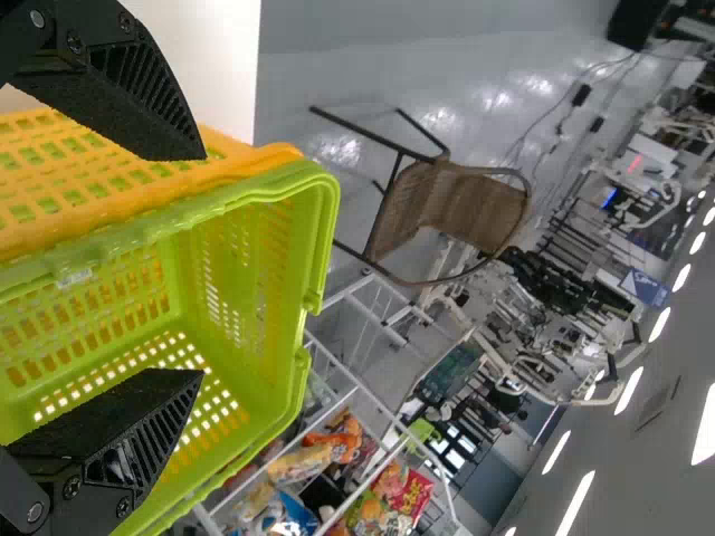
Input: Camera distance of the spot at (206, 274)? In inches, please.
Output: Approximately 18.3 inches.
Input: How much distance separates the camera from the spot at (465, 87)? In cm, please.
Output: Approximately 231.1 centimetres.
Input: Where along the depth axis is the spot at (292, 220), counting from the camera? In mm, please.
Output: Approximately 317 millimetres.
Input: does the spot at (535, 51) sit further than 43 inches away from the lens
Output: Yes.
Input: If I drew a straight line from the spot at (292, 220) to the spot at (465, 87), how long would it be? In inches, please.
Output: Approximately 89.6 inches.
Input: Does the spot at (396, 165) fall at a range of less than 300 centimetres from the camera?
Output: Yes.
